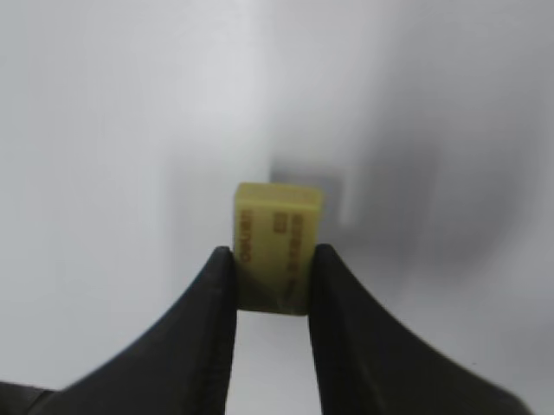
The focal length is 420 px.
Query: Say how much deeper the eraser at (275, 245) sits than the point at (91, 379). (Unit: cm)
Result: 3.9
